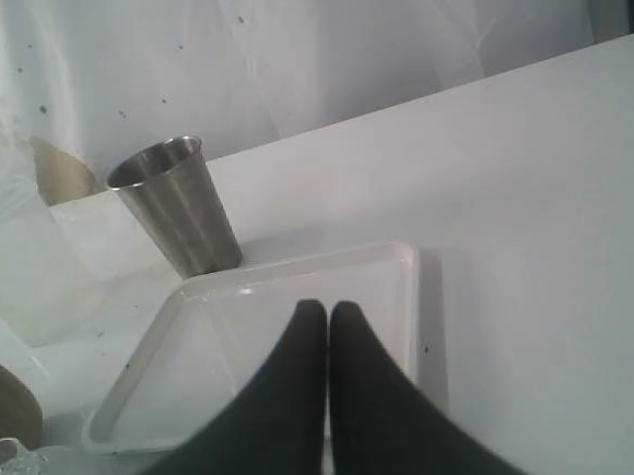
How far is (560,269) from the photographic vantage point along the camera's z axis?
36.4 cm

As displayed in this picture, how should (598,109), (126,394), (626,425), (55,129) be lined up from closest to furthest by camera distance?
1. (626,425)
2. (126,394)
3. (598,109)
4. (55,129)

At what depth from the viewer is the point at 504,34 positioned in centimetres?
71.0

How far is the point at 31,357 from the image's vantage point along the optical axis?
0.52 meters

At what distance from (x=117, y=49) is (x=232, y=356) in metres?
0.56

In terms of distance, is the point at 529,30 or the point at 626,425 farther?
the point at 529,30

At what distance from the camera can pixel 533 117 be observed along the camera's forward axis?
0.55m

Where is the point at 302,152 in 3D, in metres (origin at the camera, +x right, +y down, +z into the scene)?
(-0.020, -0.113, 0.709)

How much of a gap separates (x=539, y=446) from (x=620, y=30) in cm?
63.2

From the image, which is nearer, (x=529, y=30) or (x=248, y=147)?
(x=529, y=30)

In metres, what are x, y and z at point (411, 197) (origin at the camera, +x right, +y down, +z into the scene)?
(0.090, -0.039, 0.511)

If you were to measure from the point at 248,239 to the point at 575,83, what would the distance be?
39.2 centimetres

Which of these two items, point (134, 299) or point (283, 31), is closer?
point (134, 299)

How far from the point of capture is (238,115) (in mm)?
814

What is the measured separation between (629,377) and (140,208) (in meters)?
0.37

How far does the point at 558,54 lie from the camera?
716mm

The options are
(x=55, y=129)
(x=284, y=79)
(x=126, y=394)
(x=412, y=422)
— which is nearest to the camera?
(x=412, y=422)

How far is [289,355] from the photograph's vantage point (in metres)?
0.09

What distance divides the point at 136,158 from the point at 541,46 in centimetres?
54.4

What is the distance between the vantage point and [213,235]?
495 millimetres

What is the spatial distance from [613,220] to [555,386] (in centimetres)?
15.3

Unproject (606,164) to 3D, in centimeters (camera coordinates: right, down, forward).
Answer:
(23.7, -6.0, 44.1)

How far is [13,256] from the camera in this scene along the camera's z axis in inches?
19.53
